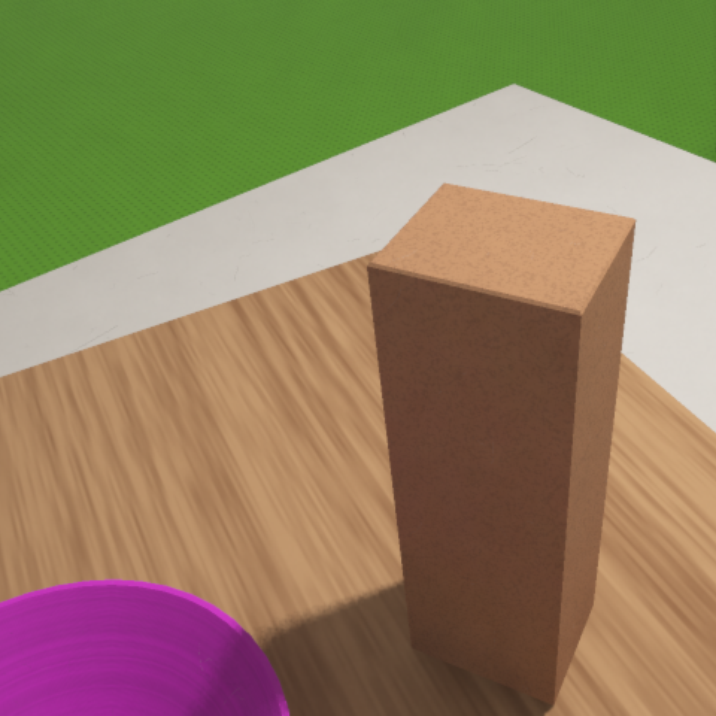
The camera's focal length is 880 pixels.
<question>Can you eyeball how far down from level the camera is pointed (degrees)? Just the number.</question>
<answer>39</answer>
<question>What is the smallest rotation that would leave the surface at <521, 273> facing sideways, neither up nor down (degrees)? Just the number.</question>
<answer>90</answer>
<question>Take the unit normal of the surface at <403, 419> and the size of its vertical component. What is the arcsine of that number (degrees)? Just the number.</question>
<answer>0</answer>
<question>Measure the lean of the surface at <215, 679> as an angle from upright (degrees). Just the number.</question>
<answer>41</answer>
